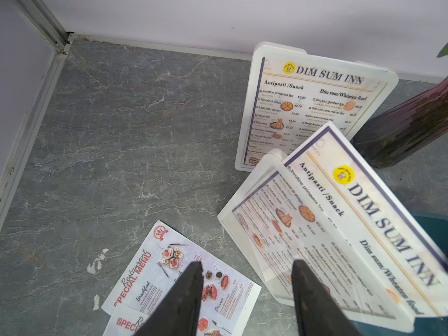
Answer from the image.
how far forward along the gripper's axis is the raised dim sum inn menu at column 379, row 223 relative to the finger tips
Answer in cm. Just the number.
Answer:
3.8
Does the ray from the fingers go within 5 cm of the raised dim sum inn menu at column 379, row 223? Yes or no?
Answer:
No.
How much do the fingers need to go left or right to get in line with the dark vase at column 408, row 128 (cm)?
Answer:
28.3 to the right
Would the hand remain short of the dark vase at column 408, row 128 following a 37 cm forward move along its axis? Yes or no?
Answer:
No.
